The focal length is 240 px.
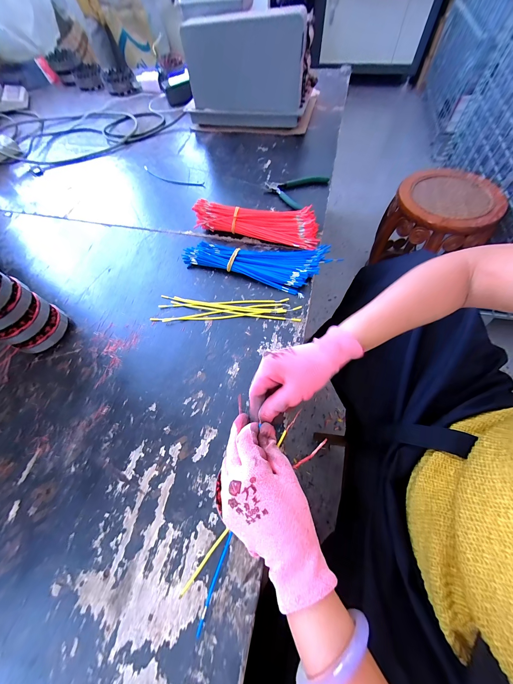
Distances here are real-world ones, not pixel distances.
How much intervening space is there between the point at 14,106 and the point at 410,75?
7.773 feet

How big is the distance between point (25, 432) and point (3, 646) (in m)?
0.221

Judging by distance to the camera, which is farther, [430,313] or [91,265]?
[91,265]

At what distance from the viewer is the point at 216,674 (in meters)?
0.224

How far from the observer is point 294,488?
232mm

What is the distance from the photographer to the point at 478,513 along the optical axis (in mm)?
250

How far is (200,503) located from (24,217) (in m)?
0.738

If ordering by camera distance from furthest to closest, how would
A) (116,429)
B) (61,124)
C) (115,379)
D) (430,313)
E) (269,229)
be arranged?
(61,124), (269,229), (115,379), (116,429), (430,313)

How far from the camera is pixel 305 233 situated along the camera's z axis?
46.4 cm

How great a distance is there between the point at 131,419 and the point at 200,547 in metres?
0.184

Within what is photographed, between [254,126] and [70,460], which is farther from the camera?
[254,126]

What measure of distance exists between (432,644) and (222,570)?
0.245 metres

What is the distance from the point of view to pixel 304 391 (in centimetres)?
27.4

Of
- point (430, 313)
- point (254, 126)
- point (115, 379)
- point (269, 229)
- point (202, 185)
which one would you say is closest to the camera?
point (430, 313)

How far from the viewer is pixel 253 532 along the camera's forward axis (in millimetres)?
216

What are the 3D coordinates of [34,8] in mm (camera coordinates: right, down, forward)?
(-874, -1317, 954)

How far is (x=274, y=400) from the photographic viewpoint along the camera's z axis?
10.99 inches

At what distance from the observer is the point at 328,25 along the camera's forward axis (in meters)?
1.782

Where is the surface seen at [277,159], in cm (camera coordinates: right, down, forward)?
(5.5, -47.5, 62.9)

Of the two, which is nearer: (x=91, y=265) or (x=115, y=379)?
(x=115, y=379)

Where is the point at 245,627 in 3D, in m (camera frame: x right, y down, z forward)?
(-0.011, 0.278, 0.236)

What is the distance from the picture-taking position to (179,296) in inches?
17.39

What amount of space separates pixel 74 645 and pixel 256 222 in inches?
24.19
